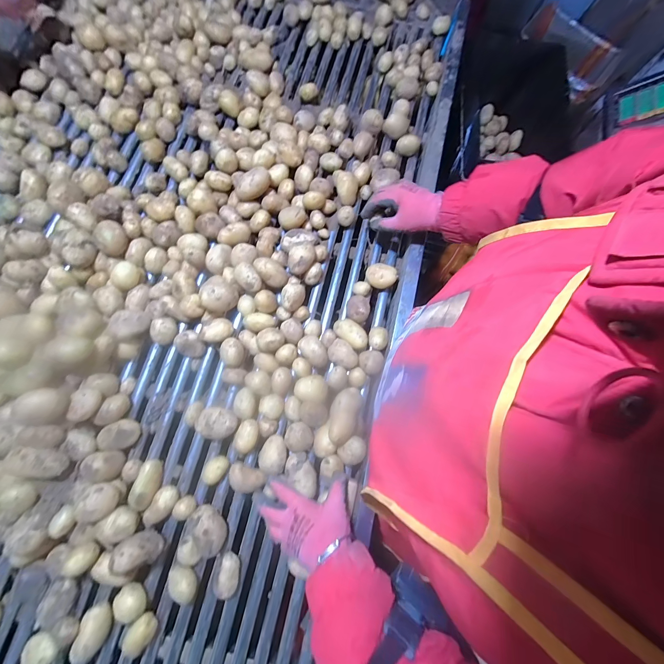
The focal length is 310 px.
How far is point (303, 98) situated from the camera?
2.179 feet

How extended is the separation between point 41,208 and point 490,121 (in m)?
1.205

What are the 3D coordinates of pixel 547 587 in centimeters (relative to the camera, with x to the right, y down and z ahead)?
(9.8, 11.7, 14.0)

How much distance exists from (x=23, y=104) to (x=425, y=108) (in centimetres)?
83.0

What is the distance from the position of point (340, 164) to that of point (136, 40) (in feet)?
1.766

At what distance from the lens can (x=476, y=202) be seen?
42.3 centimetres

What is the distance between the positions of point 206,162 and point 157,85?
22.6 cm

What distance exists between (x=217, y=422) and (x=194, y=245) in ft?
1.009

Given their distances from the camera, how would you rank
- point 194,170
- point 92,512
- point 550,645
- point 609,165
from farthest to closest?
point 194,170, point 92,512, point 609,165, point 550,645

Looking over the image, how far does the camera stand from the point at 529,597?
0.461ft

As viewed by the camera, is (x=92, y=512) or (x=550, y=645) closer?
(x=550, y=645)

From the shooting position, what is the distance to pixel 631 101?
31.61 inches

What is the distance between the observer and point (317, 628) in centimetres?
31.5

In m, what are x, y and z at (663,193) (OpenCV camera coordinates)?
(0.182, -0.076, 0.168)

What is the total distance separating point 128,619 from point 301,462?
308mm

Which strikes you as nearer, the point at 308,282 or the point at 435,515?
the point at 435,515

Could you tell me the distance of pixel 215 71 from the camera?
67.3cm

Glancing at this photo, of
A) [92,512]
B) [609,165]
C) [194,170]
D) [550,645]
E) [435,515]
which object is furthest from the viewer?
[194,170]

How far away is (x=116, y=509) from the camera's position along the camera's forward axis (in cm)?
44.3

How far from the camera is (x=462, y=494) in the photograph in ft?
0.607

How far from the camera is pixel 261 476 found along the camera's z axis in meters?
0.470

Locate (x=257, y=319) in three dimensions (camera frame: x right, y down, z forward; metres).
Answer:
(-0.127, -0.021, 0.523)

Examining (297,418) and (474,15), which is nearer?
(297,418)
